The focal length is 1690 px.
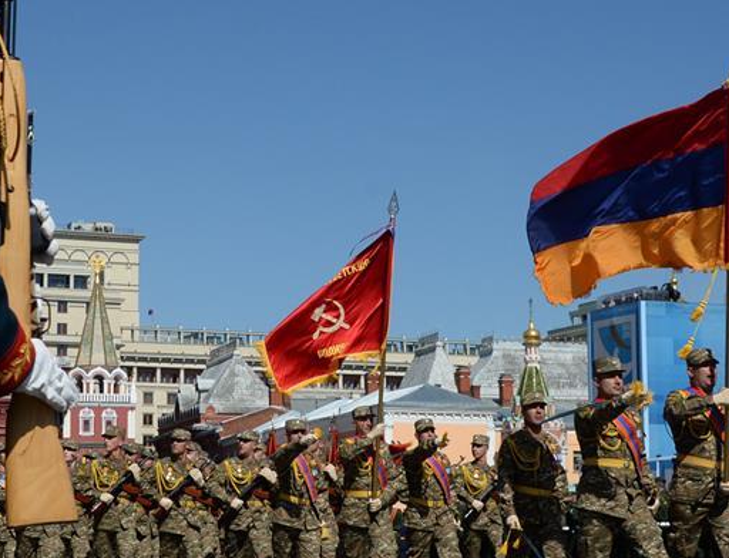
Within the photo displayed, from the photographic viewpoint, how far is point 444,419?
240 feet

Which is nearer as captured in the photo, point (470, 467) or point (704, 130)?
point (704, 130)

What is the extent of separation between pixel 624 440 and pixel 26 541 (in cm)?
927

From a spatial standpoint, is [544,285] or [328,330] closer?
[544,285]

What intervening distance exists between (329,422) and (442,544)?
150ft

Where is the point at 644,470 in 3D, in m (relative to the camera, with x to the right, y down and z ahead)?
(2.16, 1.48, 13.08)

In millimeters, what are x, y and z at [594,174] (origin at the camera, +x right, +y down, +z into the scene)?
(2140, -971, 15850)

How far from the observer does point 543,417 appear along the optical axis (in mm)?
15329

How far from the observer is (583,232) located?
16105 millimetres

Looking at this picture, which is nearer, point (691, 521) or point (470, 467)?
point (691, 521)

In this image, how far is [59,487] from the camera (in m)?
3.49

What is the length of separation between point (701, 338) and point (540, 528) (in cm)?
5660

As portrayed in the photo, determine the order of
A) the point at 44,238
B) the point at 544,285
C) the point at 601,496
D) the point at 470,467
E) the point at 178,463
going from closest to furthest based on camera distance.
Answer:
the point at 44,238, the point at 601,496, the point at 544,285, the point at 178,463, the point at 470,467

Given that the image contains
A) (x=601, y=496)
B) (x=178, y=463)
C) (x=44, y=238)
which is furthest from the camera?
(x=178, y=463)

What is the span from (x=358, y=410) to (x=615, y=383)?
4462 centimetres

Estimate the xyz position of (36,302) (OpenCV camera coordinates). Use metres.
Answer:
(-0.73, 0.05, 3.77)

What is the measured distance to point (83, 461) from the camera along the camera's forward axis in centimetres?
2158

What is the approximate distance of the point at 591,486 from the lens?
13.2m

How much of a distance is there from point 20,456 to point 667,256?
12.1 m

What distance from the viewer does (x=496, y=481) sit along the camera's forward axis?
20099 mm

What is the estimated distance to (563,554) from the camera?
14.9m

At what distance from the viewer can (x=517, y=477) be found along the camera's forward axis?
15509 millimetres

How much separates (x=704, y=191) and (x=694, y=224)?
306 mm
